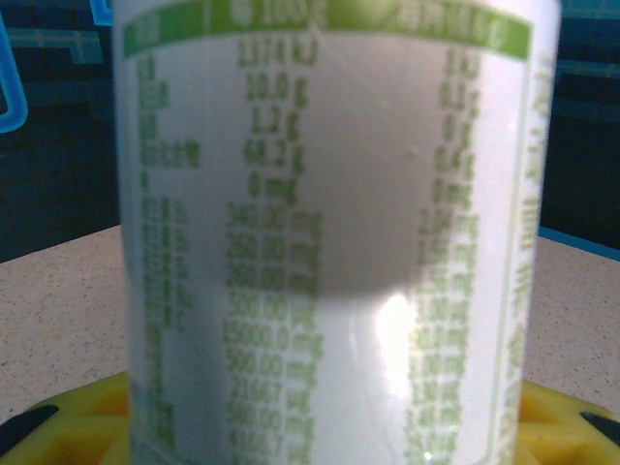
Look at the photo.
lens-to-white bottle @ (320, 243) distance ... 0.042 meters
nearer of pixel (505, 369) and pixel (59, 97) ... pixel (505, 369)
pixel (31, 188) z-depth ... 0.424 meters
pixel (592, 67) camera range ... 0.516 meters
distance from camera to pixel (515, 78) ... 0.044 meters
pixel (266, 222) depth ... 0.042 meters
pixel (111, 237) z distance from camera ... 0.488 meters
